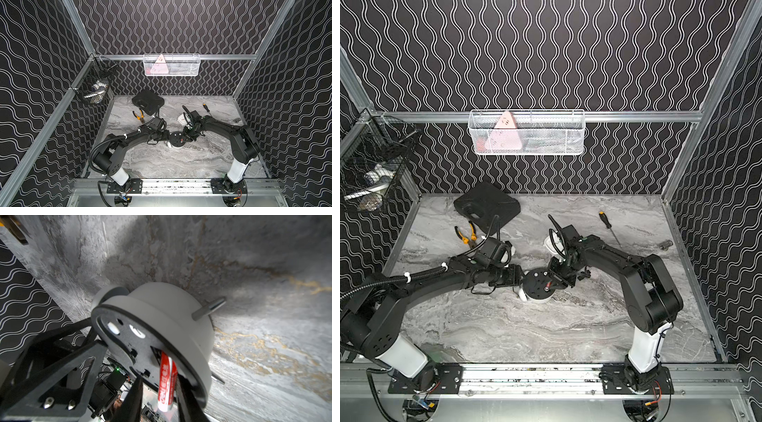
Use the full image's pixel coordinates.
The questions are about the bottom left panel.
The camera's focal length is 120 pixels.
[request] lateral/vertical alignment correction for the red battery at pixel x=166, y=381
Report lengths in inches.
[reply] 0.1 inches right, 0.6 inches up
